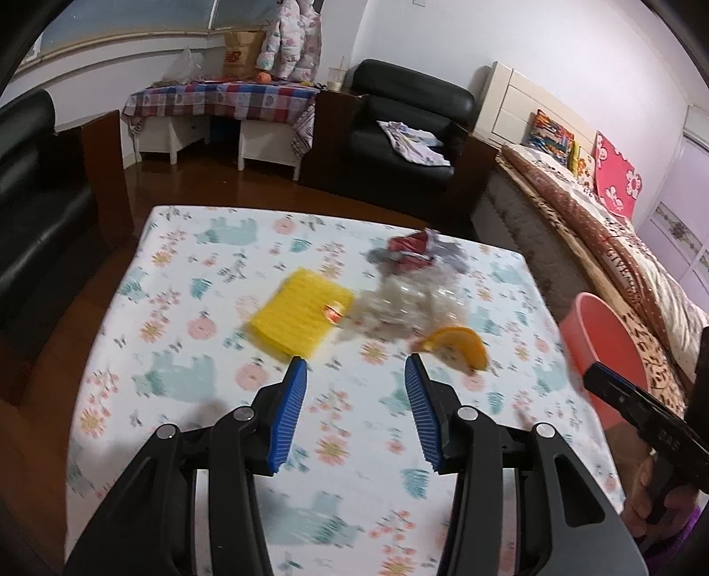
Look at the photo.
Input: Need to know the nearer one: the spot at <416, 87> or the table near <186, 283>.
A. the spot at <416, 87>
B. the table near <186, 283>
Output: B. the table near <186, 283>
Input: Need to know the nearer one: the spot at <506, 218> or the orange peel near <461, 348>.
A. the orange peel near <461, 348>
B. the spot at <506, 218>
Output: A. the orange peel near <461, 348>
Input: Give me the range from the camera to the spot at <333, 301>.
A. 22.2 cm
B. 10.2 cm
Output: A. 22.2 cm
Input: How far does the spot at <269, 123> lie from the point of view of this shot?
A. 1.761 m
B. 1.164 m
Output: B. 1.164 m
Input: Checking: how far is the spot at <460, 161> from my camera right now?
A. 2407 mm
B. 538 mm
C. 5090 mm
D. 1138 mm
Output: D. 1138 mm
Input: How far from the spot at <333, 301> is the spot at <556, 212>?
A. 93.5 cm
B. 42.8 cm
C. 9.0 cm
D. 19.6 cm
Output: A. 93.5 cm
